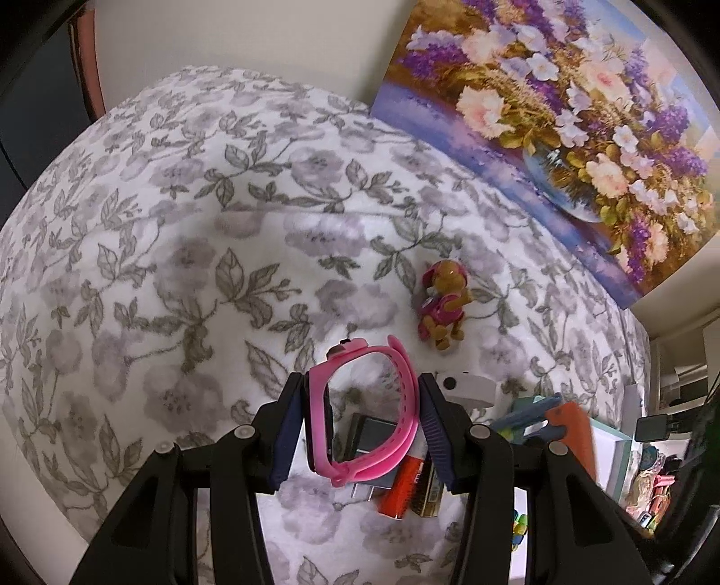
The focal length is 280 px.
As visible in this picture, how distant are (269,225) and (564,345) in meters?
0.37

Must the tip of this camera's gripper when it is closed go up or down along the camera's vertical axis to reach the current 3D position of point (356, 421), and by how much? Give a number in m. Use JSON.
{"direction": "down", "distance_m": 0.048}

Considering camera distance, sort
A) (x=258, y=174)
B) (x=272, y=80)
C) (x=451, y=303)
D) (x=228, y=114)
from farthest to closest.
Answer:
(x=272, y=80), (x=228, y=114), (x=258, y=174), (x=451, y=303)

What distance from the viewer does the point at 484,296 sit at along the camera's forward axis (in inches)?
10.76

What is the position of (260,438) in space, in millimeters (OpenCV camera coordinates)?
(-29, 39, 73)

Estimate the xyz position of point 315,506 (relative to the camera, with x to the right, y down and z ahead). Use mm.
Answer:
(-34, 153, 173)

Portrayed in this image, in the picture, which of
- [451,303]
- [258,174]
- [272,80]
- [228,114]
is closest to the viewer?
[451,303]

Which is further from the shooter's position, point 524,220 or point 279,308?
point 524,220

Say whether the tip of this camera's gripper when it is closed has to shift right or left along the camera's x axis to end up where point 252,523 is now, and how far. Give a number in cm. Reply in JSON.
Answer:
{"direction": "left", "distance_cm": 2.3}

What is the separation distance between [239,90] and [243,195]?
0.915 ft

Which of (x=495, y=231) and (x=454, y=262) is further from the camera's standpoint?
(x=495, y=231)

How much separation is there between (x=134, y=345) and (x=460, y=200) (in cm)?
39.5

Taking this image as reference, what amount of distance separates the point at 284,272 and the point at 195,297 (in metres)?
0.08

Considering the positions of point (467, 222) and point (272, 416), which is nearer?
point (272, 416)

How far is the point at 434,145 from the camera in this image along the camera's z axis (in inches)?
13.96

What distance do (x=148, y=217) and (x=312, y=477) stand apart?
11.68 inches

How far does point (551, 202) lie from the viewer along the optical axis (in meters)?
0.32

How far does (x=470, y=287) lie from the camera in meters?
0.27

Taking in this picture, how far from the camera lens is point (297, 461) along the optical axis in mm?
184

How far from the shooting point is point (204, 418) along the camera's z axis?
178mm

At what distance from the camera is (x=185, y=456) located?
0.210ft

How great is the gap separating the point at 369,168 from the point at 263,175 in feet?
0.41

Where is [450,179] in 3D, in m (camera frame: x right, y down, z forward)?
(0.126, -0.178, 0.335)

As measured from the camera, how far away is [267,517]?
0.16 m

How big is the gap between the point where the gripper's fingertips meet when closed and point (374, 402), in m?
0.09

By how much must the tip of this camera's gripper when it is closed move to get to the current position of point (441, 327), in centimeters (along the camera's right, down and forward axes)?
(6.7, -2.0, 8.6)

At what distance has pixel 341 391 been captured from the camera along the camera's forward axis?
21.2cm
